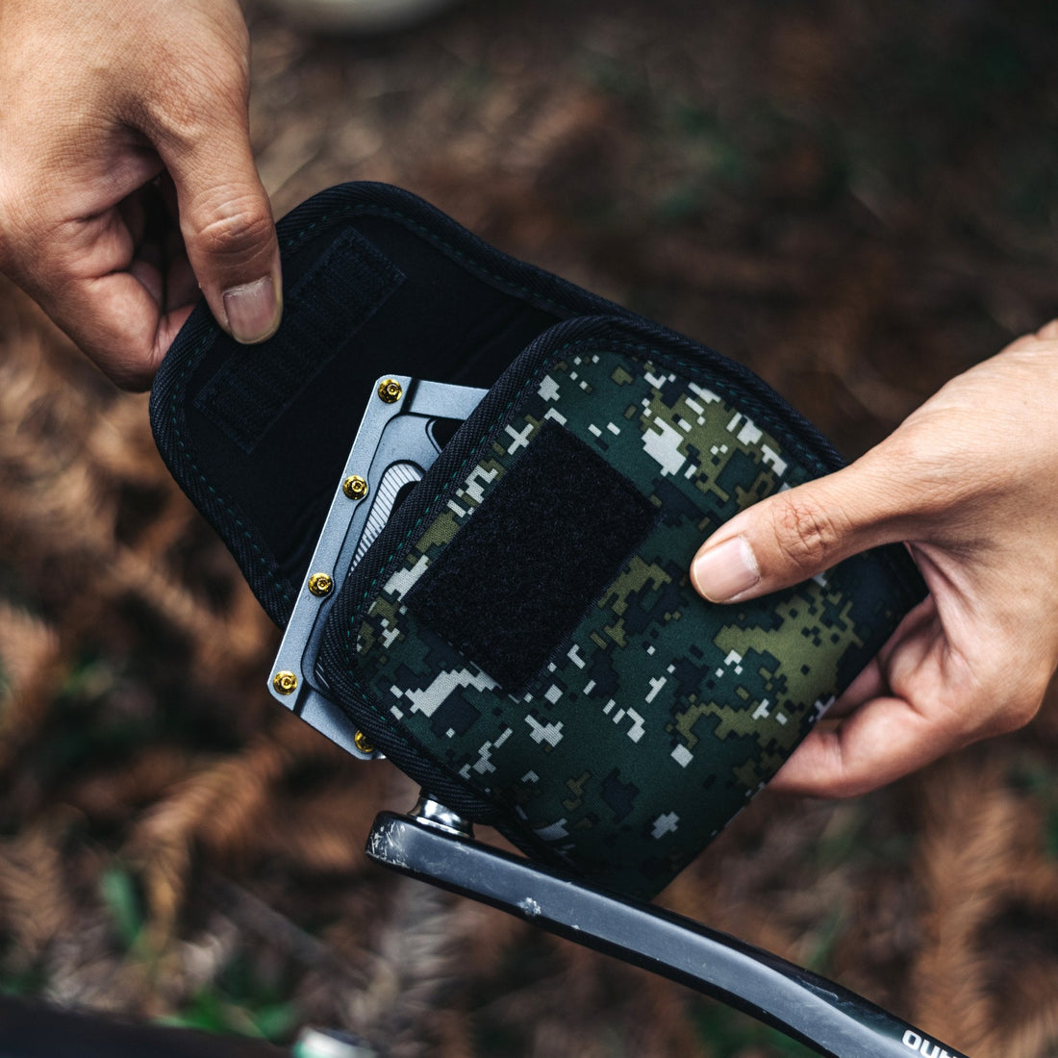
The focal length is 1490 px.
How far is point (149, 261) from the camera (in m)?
0.453
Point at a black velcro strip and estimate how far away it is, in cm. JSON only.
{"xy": [533, 558], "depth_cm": 38.8}
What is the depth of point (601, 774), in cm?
39.3
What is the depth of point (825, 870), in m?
0.578
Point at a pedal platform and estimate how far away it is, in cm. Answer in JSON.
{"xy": [357, 524], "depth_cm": 40.1}
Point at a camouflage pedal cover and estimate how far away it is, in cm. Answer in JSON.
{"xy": [599, 610], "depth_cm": 39.3}
